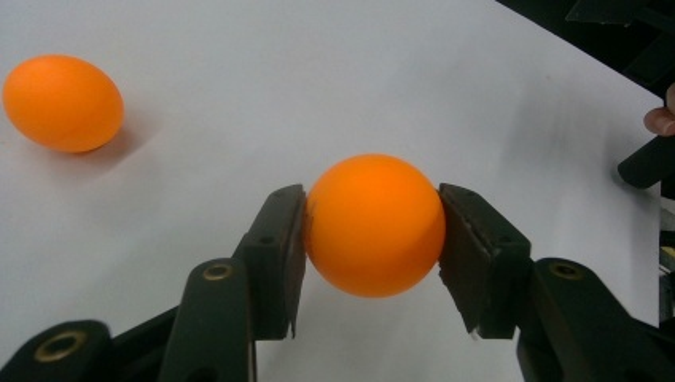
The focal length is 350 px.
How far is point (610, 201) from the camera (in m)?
0.24
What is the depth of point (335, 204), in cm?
7.7
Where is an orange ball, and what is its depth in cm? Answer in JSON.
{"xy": [376, 217], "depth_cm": 7.4}
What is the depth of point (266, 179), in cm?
17.5
